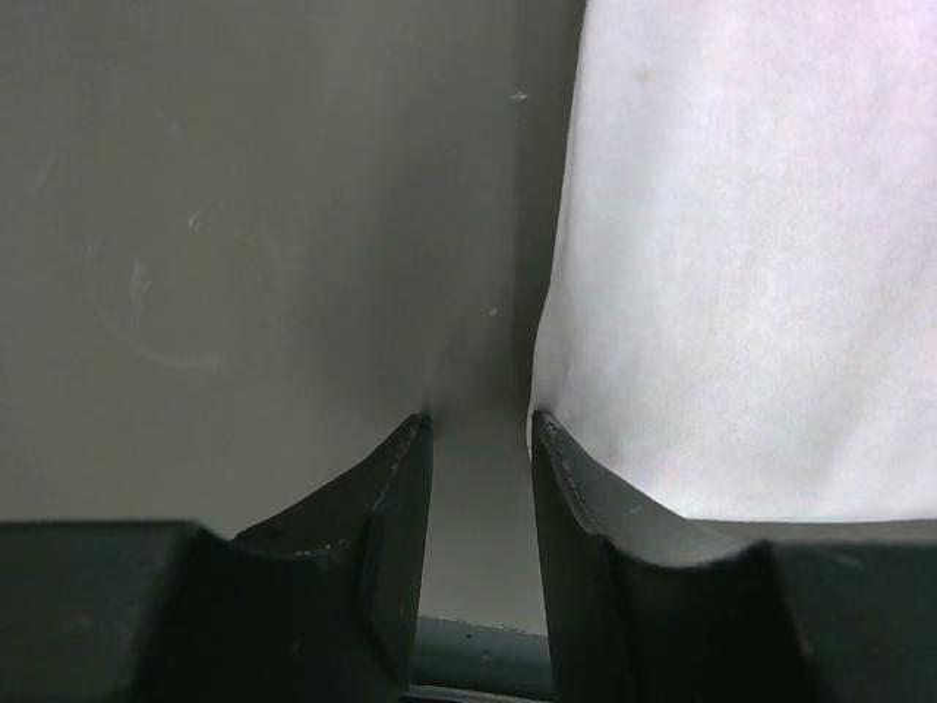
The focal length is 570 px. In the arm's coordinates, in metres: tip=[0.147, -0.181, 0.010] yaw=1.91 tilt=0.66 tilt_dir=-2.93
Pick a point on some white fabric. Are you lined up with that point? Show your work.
White fabric: at (737, 343)
Going straight down, the gripper lands at: (478, 421)
Error right in the picture ≈ 0.055 m
Error up in the picture ≈ 0.025 m
Picture right, in the arm's axes = (cos(yaw), sin(yaw)) = (cos(1.91), sin(1.91)) = (-0.333, 0.943)
Picture up, in the arm's axes = (-sin(yaw), cos(yaw)) = (-0.943, -0.333)
Move = error right * picture right + error up * picture up = 0.055 * (-0.333, 0.943) + 0.025 * (-0.943, -0.333) = (-0.042, 0.044) m
Goal = tip + move = (0.147, -0.181) + (-0.042, 0.044) = (0.105, -0.137) m
Distance to move = sqrt((-0.042)^2 + 0.044^2) = 0.061 m
Lined up (within 0.02 m)? 0.061 >= 0.02, so no
